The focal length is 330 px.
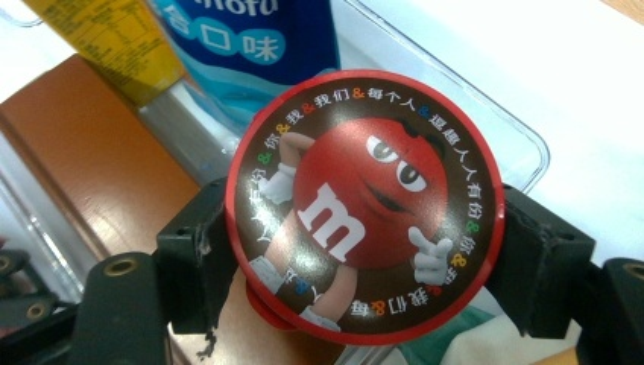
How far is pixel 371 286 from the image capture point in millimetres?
73

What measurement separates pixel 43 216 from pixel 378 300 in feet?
0.715

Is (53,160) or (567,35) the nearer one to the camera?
(53,160)

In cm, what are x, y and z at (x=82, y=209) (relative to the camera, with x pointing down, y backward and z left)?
(1.1, -13.4, 9.8)

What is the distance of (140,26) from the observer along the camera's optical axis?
0.172 meters

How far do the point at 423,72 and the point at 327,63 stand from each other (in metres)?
0.131

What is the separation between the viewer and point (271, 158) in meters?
0.079

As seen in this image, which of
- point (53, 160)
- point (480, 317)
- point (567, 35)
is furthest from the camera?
point (567, 35)

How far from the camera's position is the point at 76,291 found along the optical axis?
18.0 centimetres

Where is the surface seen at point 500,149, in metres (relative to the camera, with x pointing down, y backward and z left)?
(-0.020, -0.203, -0.110)

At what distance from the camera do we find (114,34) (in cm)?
16.6

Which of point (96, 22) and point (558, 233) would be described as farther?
point (96, 22)

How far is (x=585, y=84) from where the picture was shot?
21.6cm

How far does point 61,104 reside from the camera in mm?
150

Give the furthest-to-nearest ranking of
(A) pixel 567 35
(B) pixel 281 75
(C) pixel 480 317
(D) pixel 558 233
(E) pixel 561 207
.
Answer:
(A) pixel 567 35 → (E) pixel 561 207 → (C) pixel 480 317 → (B) pixel 281 75 → (D) pixel 558 233

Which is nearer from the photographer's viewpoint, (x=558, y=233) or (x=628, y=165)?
(x=558, y=233)

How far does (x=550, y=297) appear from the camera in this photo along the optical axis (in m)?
0.068

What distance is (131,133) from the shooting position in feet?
0.475

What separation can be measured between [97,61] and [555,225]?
0.205 meters

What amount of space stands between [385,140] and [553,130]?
0.184 m

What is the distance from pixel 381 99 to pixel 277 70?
0.156 feet

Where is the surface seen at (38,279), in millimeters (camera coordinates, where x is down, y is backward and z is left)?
(40, -136, 117)

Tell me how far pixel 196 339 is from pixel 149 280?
2.62 inches
